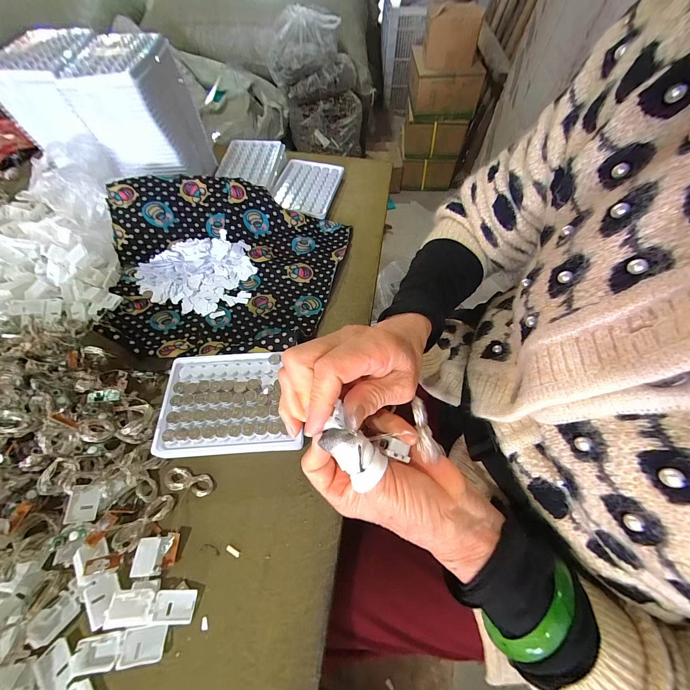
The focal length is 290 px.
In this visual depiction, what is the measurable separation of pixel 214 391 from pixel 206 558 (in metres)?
0.14

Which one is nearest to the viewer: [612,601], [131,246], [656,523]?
[656,523]

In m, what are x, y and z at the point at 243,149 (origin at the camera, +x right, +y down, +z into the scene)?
(-0.169, -0.324, 0.481)

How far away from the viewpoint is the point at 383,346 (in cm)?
19.0

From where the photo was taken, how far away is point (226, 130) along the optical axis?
1.31m

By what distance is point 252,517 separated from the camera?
0.813 ft

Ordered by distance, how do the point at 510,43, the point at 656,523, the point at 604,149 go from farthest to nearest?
the point at 510,43 → the point at 604,149 → the point at 656,523

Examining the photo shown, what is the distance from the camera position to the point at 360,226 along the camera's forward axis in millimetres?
435

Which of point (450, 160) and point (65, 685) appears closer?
point (65, 685)

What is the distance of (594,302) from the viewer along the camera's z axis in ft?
0.55

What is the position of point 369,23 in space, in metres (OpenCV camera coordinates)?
(0.165, -2.164, 1.955)

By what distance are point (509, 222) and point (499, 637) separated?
328mm

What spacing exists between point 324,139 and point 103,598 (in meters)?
1.64

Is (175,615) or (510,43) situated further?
(510,43)

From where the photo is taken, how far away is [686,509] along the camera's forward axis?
130 mm

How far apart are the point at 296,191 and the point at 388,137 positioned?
2.09 metres

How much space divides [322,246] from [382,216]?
12.5 centimetres

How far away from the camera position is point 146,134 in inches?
14.10

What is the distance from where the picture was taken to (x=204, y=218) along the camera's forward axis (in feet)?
1.24

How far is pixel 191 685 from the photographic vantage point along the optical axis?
0.20 metres

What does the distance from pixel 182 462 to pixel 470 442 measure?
272 millimetres

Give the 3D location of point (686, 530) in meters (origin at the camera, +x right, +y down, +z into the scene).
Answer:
(0.154, 0.084, 0.132)

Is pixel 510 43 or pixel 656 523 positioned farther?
pixel 510 43
